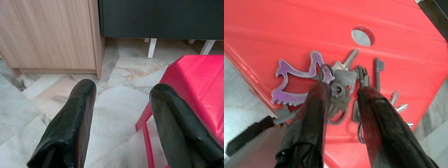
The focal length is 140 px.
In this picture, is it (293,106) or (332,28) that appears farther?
(332,28)

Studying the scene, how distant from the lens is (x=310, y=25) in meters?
0.147

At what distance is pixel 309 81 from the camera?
135mm

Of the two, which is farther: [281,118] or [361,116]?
[281,118]

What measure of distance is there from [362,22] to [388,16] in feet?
0.136

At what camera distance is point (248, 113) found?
0.498m

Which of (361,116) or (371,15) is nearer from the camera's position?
(361,116)

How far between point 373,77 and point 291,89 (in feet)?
0.296

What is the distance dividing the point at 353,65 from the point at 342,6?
7.1cm

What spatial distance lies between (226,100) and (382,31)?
54.9 centimetres

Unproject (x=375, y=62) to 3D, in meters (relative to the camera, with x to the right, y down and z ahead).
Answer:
(0.045, -0.023, 0.161)

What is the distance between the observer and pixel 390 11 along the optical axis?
0.185m

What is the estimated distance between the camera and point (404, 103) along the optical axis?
0.169 meters

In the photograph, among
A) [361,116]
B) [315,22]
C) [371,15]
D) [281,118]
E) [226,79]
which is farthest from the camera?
[226,79]

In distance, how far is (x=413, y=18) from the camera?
0.196 m

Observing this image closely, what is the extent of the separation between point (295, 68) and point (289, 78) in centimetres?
1.1

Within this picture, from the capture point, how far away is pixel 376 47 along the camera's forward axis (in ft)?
0.552

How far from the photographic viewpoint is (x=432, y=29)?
8.05 inches

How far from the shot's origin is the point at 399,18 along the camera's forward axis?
0.614ft

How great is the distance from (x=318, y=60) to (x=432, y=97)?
15.4 cm

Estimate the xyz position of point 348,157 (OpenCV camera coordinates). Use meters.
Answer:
(0.012, 0.070, 0.133)

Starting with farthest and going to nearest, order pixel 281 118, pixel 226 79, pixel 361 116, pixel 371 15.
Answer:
pixel 226 79
pixel 371 15
pixel 281 118
pixel 361 116

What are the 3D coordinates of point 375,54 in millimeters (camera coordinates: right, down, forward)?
(46, -33, 166)
